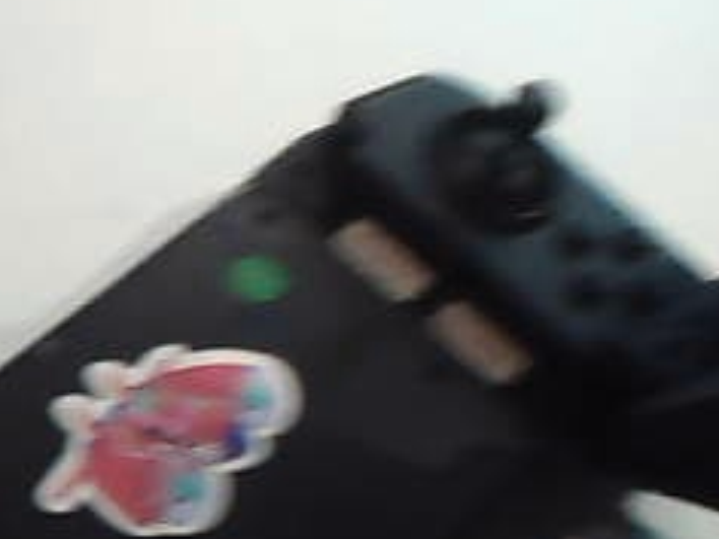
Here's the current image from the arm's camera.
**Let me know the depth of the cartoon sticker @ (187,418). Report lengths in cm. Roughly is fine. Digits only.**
24

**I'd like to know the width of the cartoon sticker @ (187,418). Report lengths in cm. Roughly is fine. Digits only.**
4

